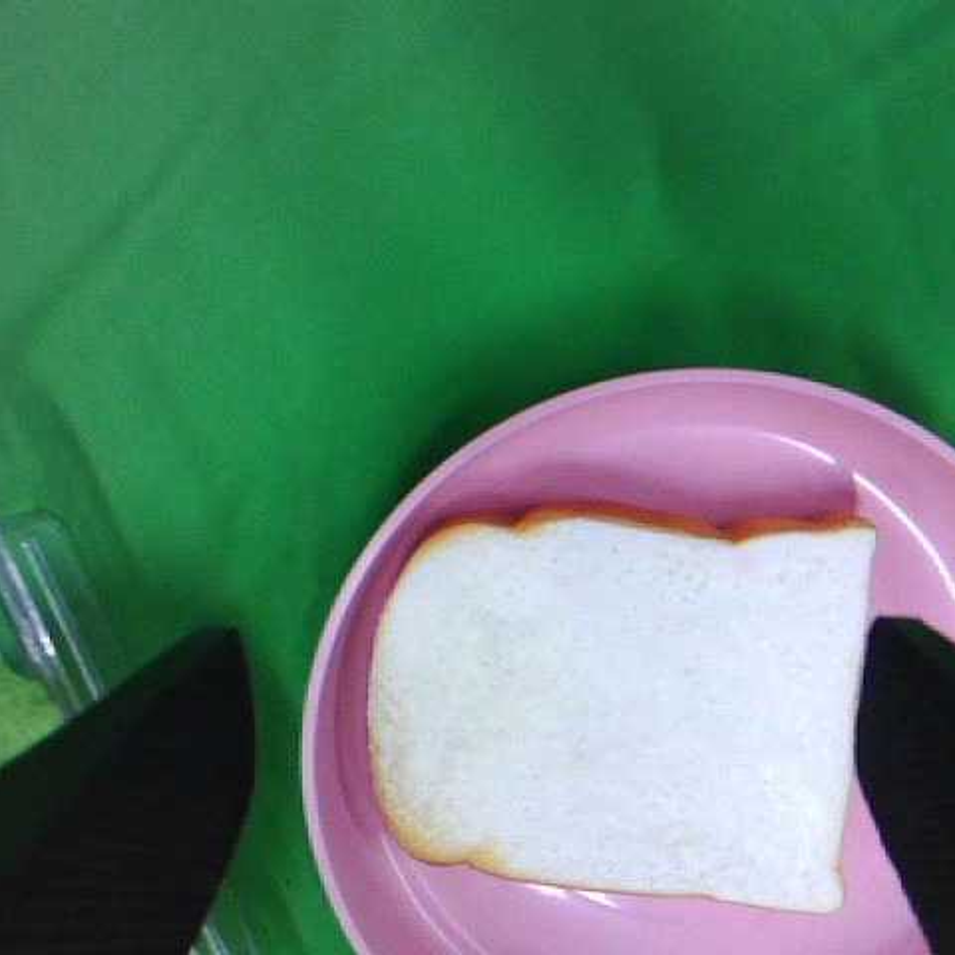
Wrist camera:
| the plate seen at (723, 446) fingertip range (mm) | 158 |
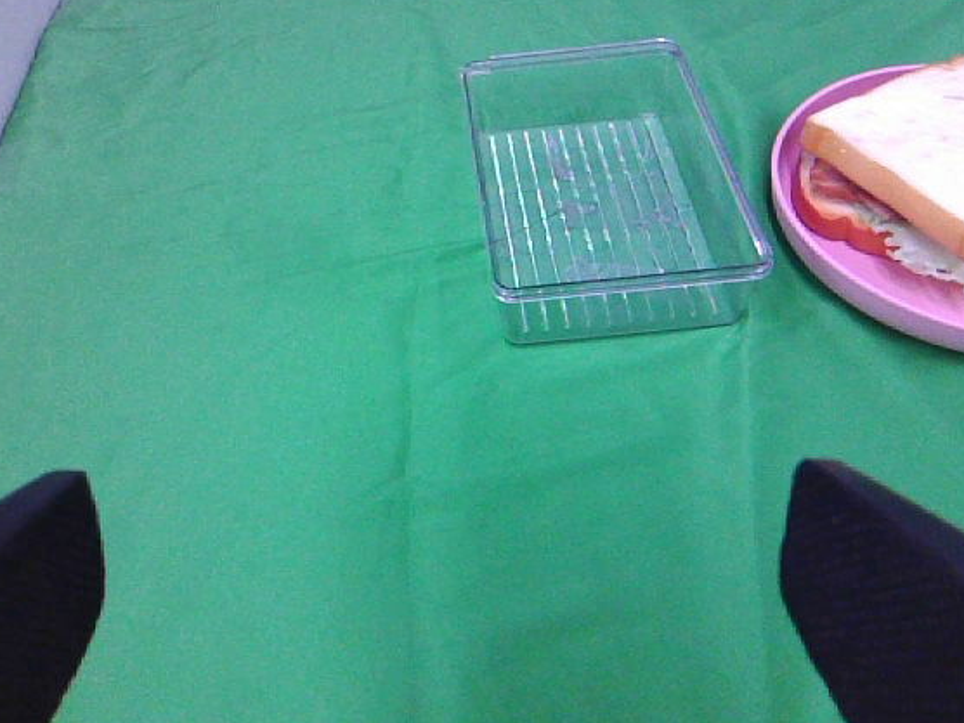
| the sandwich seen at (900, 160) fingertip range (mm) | 408 |
